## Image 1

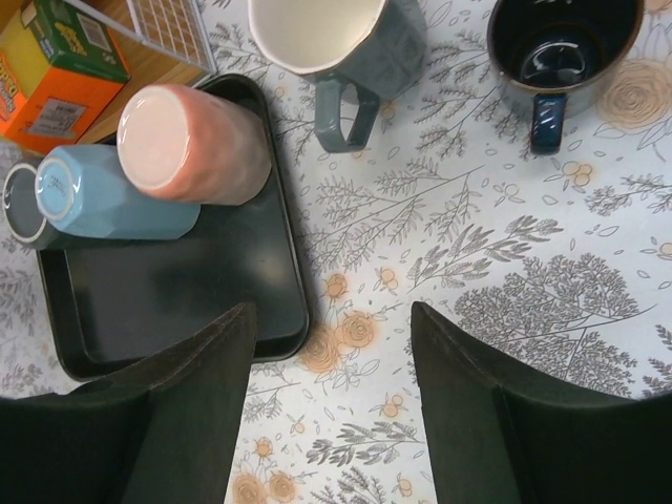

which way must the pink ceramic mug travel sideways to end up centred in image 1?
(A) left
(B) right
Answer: (B)
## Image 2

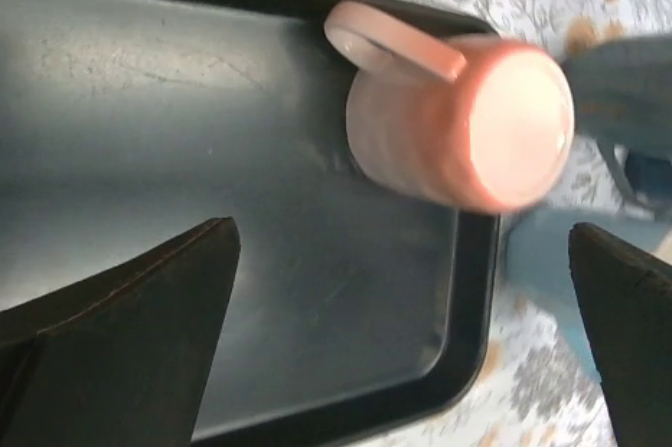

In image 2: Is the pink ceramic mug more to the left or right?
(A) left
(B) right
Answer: (B)
